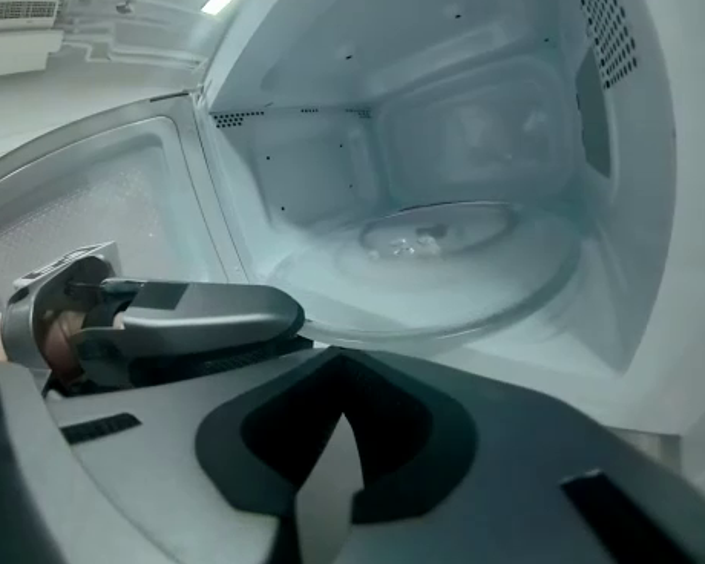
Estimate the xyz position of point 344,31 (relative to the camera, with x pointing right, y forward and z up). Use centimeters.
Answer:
(-0.4, 12.0, 19.8)

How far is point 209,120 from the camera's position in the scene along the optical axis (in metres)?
0.169

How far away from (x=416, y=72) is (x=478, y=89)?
0.272ft

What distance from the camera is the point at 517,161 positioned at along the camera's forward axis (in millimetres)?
228

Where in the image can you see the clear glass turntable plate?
(465, 258)

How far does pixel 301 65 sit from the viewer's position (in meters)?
0.153

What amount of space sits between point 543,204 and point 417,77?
0.747 feet

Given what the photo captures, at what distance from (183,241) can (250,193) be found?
87 mm

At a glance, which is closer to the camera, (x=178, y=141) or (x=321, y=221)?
(x=178, y=141)

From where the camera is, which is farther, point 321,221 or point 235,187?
point 321,221

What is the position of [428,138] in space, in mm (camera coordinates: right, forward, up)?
(115, 291, 207)

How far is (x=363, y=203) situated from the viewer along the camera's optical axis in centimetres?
36.7

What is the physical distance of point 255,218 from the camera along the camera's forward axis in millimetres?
233

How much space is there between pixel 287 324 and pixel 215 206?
0.188 metres

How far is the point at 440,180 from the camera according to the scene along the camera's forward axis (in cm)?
31.4

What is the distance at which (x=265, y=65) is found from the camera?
12.1cm

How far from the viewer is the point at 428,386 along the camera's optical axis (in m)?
0.078

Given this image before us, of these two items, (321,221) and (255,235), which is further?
(321,221)
